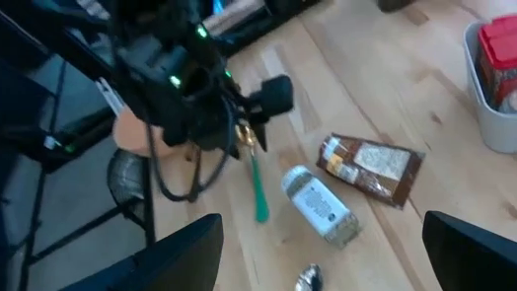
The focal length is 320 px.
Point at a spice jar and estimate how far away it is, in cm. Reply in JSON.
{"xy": [333, 221], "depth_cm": 35.6}
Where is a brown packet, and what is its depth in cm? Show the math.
Position in the image: (377, 166)
Endpoints: (322, 145), (413, 181)
Size in pixels = sqrt((413 - 322)^2 + (181 - 145)^2) = 98 px
Real size: about 12.0 cm
Depth = focal length * real size / size in pixels = 320 * 12.0 / 98 = 39.2 cm
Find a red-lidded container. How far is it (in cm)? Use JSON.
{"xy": [511, 47], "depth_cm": 31.8}
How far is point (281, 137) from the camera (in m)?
0.501
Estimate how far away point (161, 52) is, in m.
0.300
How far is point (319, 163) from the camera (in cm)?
41.8
